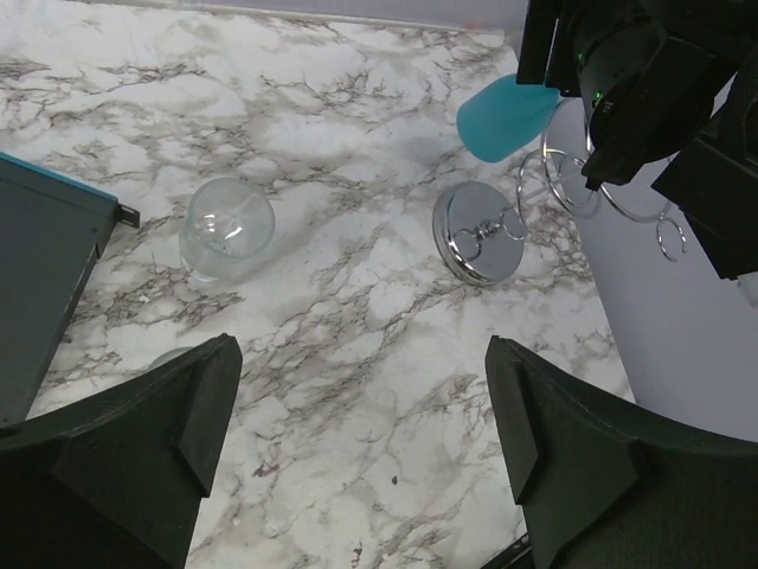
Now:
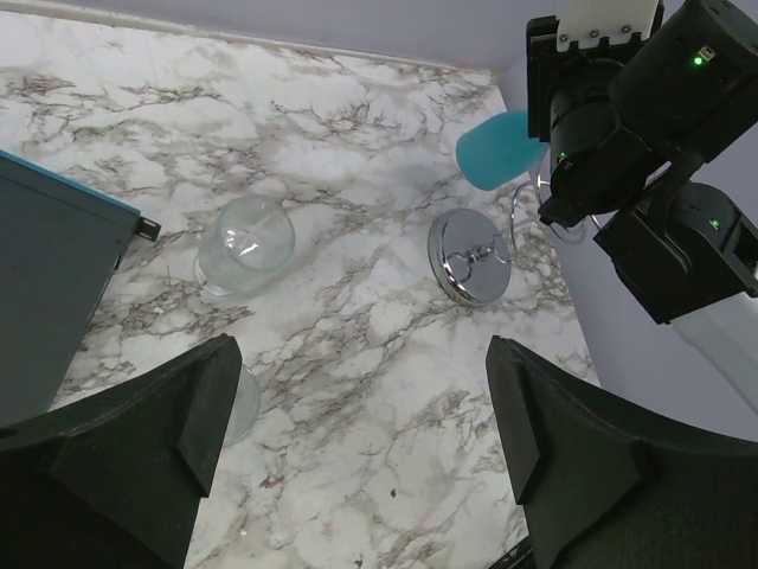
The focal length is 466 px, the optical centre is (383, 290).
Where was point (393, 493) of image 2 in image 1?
[395, 481]
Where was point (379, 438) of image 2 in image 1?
[379, 424]
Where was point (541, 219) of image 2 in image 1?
moved
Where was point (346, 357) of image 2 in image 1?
[343, 342]
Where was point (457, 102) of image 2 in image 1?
[466, 67]
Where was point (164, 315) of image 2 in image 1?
[150, 304]
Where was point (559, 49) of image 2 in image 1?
moved
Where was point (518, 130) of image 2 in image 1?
[522, 93]
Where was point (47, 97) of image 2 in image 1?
[22, 82]
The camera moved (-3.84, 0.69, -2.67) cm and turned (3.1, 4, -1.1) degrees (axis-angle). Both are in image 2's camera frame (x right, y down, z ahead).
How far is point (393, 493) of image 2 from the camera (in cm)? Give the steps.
Same point in image 1: (395, 481)
Lens distortion: small
Without the rotation = (395, 481) rotated by (-3.1, -4, 1.1) degrees = (358, 511)
Parallax in x = 358 - 393 = -35 px
Pixels from centre = 358 - 383 = -25 px
Depth = (focal length * move right - pixels from centre * move ahead) / parallax = (466 * (-3.84) - (-25) * (-2.67)) / (-35) = (-1789.44 - 66.75) / (-35) = -1856.19 / (-35) = 53.0 cm
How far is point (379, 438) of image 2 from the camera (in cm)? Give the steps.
Same point in image 1: (379, 424)
Lens distortion: small
Without the rotation = (379, 424) rotated by (-3.1, -4, 1.1) degrees = (343, 452)
Parallax in x = 343 - 379 = -36 px
Pixels from centre = 343 - 383 = -40 px
Depth = (focal length * move right - pixels from centre * move ahead) / parallax = (466 * (-3.84) - (-40) * (-2.67)) / (-36) = (-1789.44 - 106.8) / (-36) = -1896.24 / (-36) = 52.7 cm
